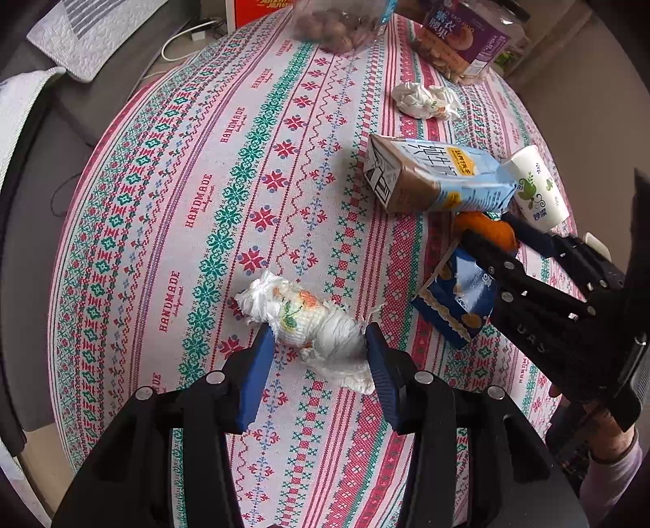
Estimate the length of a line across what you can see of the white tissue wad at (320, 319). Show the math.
Real span ~ 2.7 cm
Opposite edges: (300, 348), (332, 304)
Span in the image = sqrt((332 - 300)**2 + (348 - 304)**2) = 54 px
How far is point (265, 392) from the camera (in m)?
0.142
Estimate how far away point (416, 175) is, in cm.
13.0
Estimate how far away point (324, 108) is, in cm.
18.4
